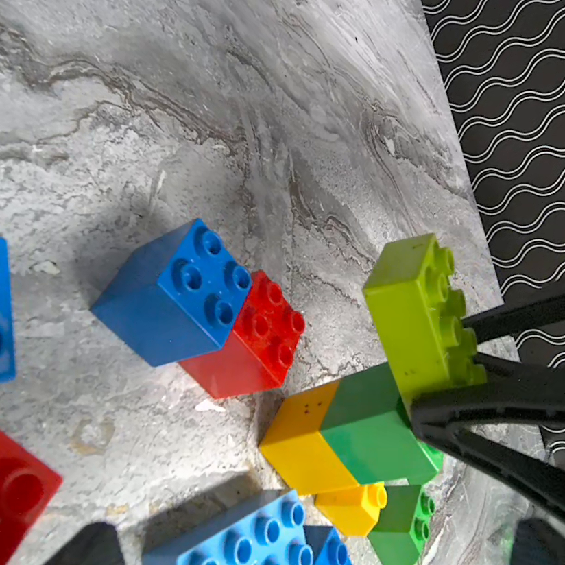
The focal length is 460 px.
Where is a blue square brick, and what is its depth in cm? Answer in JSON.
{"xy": [169, 304], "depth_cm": 14.6}
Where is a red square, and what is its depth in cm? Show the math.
Pixel: (251, 364)
Edge pixels: (212, 396), (288, 303)
Apparent span = √((288 − 212)² + (396 − 303)²) = 120 px
Real span ≈ 4.8 cm
Distance from the camera = focal length × real span ÷ apparent span = 460 × 4.8 ÷ 120 = 18.4 cm
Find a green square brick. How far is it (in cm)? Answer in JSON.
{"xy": [365, 424], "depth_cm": 17.9}
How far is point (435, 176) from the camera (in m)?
0.557
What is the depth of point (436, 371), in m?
0.153
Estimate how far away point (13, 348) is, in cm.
10.4
